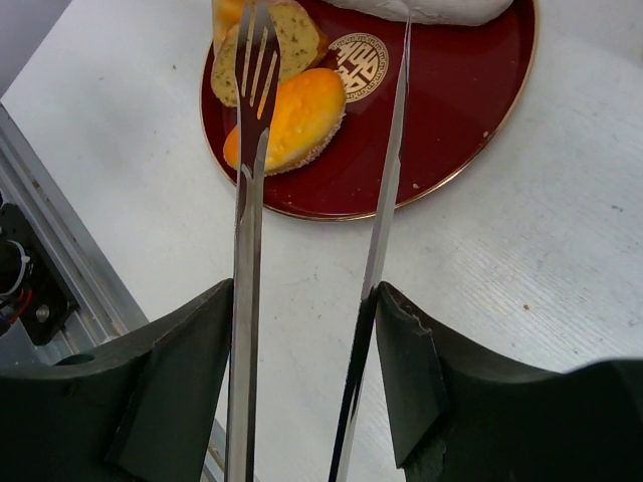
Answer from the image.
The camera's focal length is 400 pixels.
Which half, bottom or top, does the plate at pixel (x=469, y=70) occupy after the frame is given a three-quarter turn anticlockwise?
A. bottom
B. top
A.
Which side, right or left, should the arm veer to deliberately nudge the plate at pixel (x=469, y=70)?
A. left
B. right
B.
